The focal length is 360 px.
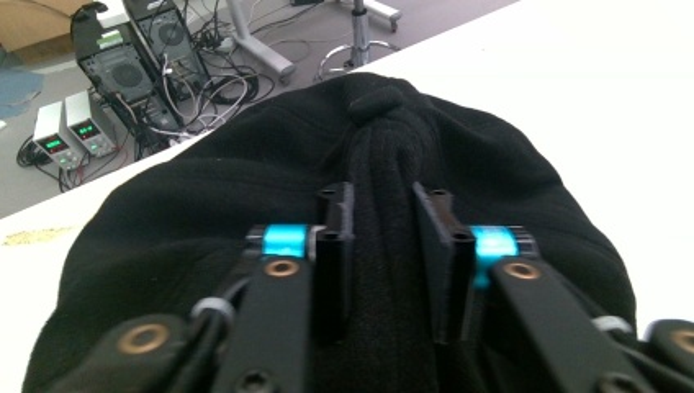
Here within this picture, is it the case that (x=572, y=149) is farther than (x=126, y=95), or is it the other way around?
(x=126, y=95)

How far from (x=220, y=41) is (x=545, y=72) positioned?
1664 millimetres

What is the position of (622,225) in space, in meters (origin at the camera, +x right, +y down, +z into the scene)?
(0.157, 0.016, 0.201)

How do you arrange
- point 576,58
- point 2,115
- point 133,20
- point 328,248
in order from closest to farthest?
point 328,248, point 576,58, point 133,20, point 2,115

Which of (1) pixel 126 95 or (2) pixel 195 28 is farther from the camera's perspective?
(2) pixel 195 28

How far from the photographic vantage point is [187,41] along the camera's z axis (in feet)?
4.290

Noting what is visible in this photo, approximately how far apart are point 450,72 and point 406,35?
1420mm

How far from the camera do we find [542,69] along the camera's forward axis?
29.7cm

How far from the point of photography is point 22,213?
0.903ft

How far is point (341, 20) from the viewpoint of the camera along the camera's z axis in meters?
1.707

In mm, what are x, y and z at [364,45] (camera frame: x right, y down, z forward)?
(56, -503, 1180)

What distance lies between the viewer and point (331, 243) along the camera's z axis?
3.01 inches

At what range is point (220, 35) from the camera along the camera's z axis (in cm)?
168.9

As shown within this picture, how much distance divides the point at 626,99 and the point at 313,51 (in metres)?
1.457

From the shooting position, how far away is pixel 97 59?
1.035 metres

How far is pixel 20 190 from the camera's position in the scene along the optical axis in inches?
47.55

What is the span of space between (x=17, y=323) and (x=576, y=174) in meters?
0.350
